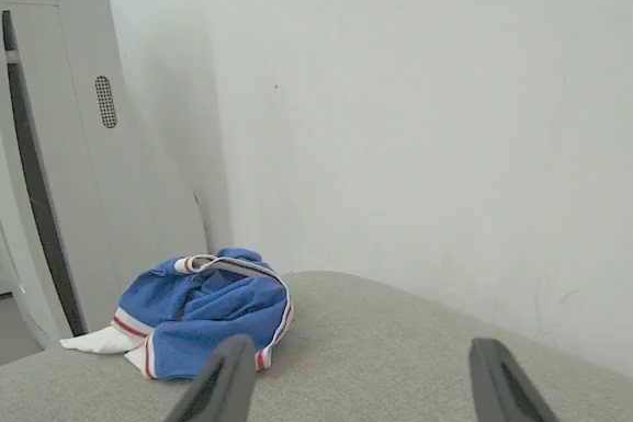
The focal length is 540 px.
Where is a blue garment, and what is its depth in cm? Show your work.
Location: (210, 298)
Edge pixels: (112, 323), (291, 303)
Span in pixels = √((291 − 112)² + (323 − 303)²) = 180 px
Actual span ≈ 15.6 cm
Depth = focal length × actual span / span in pixels = 540 × 15.6 / 180 = 46.8 cm
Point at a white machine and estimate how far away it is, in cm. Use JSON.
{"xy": [92, 216], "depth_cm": 96.3}
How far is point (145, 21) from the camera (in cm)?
118.5
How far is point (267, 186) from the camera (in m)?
1.029
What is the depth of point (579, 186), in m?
0.589
